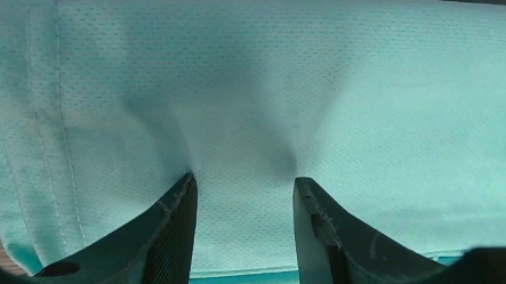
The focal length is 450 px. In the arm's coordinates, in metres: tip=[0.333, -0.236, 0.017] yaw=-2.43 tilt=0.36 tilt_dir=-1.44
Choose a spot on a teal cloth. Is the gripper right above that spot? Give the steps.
Teal cloth: pixel (459, 124)
Where the gripper would land: (246, 185)
Error right in the image ≈ 0.076 m
Error up in the image ≈ 0.014 m
Image right, in the arm's axes = (cos(yaw), sin(yaw)) = (cos(-2.43), sin(-2.43)) = (-0.757, -0.653)
Image up, in the arm's axes = (-sin(yaw), cos(yaw)) = (0.653, -0.757)
Move = error right × image right + error up × image up = 0.076 × (-0.757, -0.653) + 0.014 × (0.653, -0.757) = (-0.048, -0.060) m
Target = tip + move = (0.333, -0.236) + (-0.048, -0.060) = (0.285, -0.296) m
Length of the move = √((-0.048)² + (-0.060)²) = 0.077 m
Lined up (within 0.02 m)? 0.077 ≥ 0.02, so no
